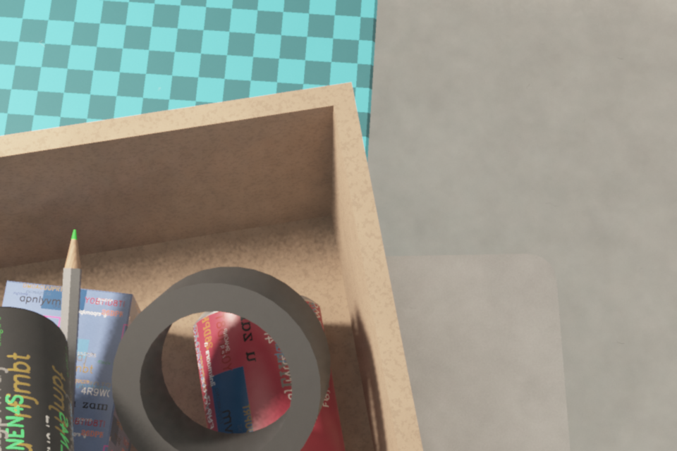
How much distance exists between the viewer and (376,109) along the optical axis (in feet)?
5.026

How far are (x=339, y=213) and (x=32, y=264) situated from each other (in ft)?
0.658

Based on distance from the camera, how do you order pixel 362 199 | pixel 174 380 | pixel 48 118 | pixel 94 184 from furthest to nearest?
pixel 48 118 → pixel 174 380 → pixel 94 184 → pixel 362 199

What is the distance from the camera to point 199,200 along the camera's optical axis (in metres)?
0.777

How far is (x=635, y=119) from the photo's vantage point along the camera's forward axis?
153.2 cm

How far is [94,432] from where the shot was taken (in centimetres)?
71.8

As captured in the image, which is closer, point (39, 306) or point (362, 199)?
point (362, 199)

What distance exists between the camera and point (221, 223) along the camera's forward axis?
819 millimetres

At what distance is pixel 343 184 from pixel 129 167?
0.374ft

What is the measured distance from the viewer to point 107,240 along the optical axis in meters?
0.814

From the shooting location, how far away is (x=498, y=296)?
828mm

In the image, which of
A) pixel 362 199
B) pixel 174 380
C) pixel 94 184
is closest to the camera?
pixel 362 199

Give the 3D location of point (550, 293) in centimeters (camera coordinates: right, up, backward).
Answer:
(13.0, -4.2, -82.9)

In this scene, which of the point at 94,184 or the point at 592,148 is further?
the point at 592,148

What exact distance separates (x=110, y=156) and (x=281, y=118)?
0.297 ft

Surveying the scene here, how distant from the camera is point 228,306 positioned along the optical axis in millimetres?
660

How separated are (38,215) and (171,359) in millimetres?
122

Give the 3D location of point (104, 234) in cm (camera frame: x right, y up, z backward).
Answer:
(-13.9, -0.5, -80.2)

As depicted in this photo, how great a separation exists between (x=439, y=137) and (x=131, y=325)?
895 millimetres

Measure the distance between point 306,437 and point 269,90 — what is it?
283mm

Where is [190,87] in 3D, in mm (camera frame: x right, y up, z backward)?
(-95, 89, -872)

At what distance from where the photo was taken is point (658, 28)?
1.569m

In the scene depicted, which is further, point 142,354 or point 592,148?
point 592,148
